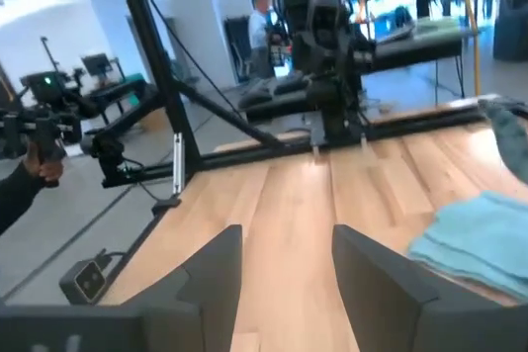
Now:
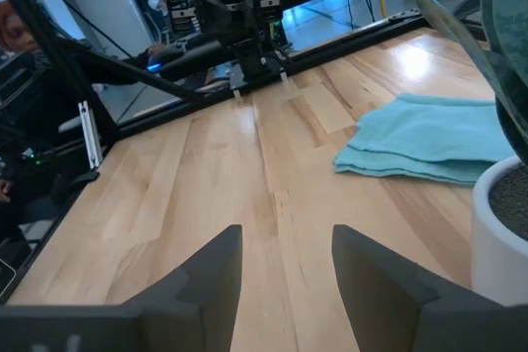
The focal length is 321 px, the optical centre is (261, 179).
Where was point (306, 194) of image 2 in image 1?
hidden
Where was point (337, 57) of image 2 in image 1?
[419, 131]
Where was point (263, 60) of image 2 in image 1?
[346, 123]
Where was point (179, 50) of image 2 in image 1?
[268, 95]
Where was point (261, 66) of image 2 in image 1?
[343, 128]
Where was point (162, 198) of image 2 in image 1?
hidden
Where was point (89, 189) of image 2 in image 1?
[170, 215]
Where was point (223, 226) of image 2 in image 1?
[294, 287]
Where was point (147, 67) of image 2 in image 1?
[236, 105]
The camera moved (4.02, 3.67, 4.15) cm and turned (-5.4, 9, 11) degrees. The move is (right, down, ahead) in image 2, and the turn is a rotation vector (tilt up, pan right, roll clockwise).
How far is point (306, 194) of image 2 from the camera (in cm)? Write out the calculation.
Same point in image 1: hidden, so can't triangulate
Estimated depth ≈ 34.7 cm
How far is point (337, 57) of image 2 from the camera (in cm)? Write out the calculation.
Same point in image 1: (419, 131)
Lens distortion: small
Corrected for the turn = (419, 131) rotated by (5.4, -9, -11) degrees = (349, 80)
Disparity in y = 80 - 57 = 23 px
Pixels from centre = 80 - 179 = -99 px
Depth = (focal length · move down - pixels from centre · move ahead) / disparity = (321 · 3.67 - (-99) · 4.15) / 23 = (1178.07 - (-410.85)) / 23 = 1588.92 / 23 = 69.1 cm
